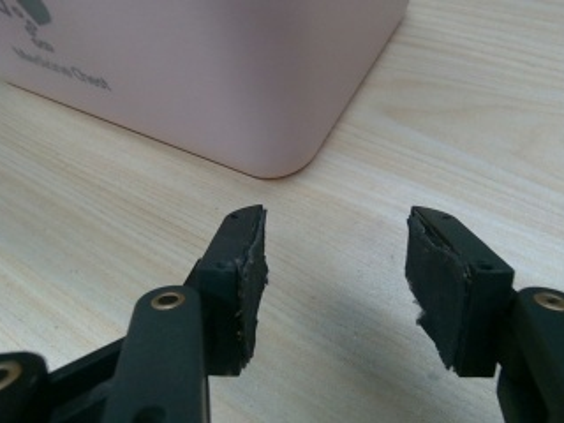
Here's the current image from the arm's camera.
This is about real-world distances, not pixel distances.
Judging from the image, how far is the point at (489,120) from the point at (455,44)? Answer in a sentence.
Measured point to point, the point at (489,120) and the point at (455,44) are 2 inches apart.
How far away does the point at (489,120) sit from the point where this was shot? Answer in a sentence.
Measured from the camera, the point at (489,120) is 6 inches away.
Tell me the distance from the viewpoint to the point at (133,166). Answer in a sentence.
From the viewpoint of this photo, the point at (133,166) is 7 inches away.
How far is the point at (27,274) from where the picture was taken? Answer in a sentence.
The point at (27,274) appears at a camera distance of 6 inches.
What is the distance between the camera and the point at (455,44)? Answer in a sentence.
The point at (455,44) sits 8 inches from the camera.
